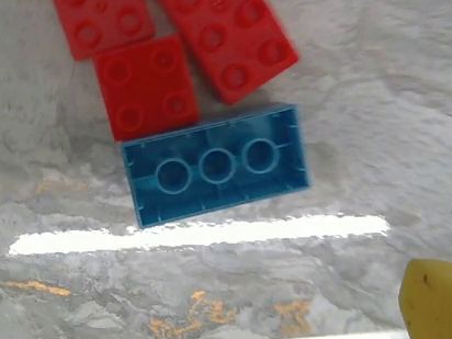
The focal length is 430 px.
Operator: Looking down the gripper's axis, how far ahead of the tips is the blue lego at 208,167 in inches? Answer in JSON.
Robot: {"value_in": 2.6}
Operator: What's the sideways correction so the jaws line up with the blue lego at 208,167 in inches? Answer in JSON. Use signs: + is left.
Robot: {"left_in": -0.3}
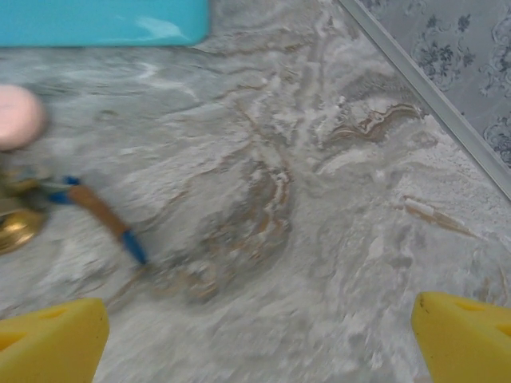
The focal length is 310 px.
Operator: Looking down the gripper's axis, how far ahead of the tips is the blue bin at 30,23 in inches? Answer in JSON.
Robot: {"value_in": 7.5}
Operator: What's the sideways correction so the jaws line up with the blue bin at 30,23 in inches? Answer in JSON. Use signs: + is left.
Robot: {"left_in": 6.6}
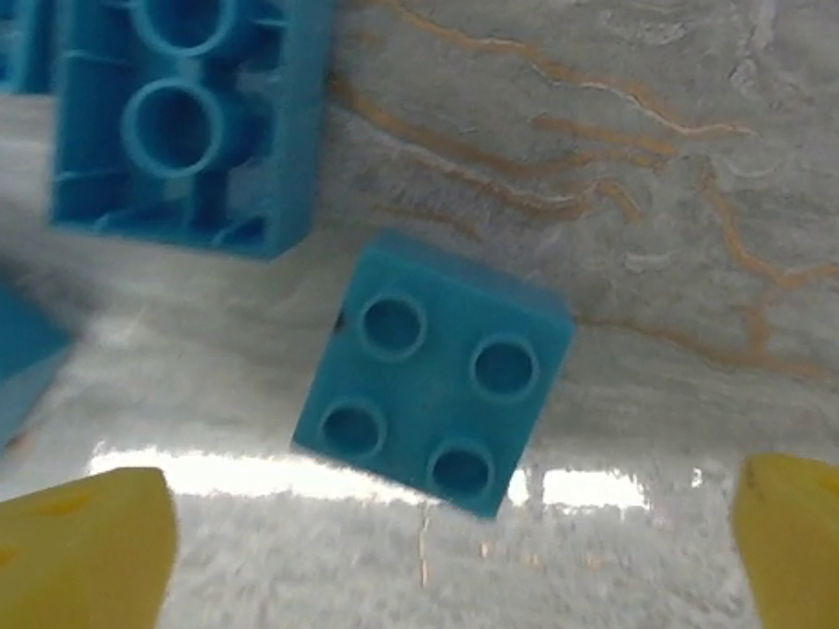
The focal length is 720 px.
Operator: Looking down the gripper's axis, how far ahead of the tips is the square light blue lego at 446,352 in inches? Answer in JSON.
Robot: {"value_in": 0.5}
